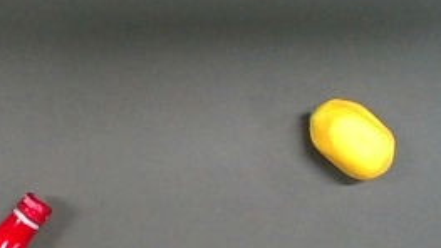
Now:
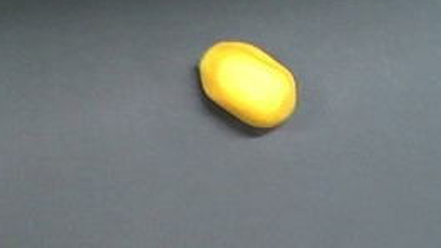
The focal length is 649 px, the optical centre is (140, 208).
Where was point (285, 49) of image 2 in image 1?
[387, 109]
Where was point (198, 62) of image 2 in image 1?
[309, 114]
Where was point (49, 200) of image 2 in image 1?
[157, 222]
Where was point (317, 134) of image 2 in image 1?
[405, 189]
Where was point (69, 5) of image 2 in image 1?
[196, 45]
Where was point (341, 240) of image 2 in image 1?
out of view
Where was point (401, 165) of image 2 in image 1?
out of view
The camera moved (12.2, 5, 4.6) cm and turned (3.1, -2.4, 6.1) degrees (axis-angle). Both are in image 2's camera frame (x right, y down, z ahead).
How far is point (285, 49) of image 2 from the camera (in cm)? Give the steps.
Match in image 1: (387, 109)
Lens distortion: small
Corrected for the turn = (387, 109) rotated by (-3.1, 2.4, -6.1) degrees = (406, 116)
Shift in x = 406 - 285 = 121 px
Pixels from centre = 406 - 140 = 266 px
Depth = (focal length * move right - pixels from centre * move ahead) / shift = (649 * 12.2 - 266 * 4.6) / 121 = (7917.8 - 1223.6) / 121 = 6694.2 / 121 = 55.3 cm
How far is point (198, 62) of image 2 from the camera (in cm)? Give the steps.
Match in image 1: (309, 114)
Lens distortion: small
Corrected for the turn = (309, 114) rotated by (-3.1, 2.4, -6.1) degrees = (328, 130)
Shift in x = 328 - 198 = 130 px
Pixels from centre = 328 - 140 = 188 px
Depth = (focal length * move right - pixels from centre * move ahead) / shift = (649 * 12.2 - 188 * 4.6) / 130 = (7917.8 - 864.8) / 130 = 7053 / 130 = 54.3 cm
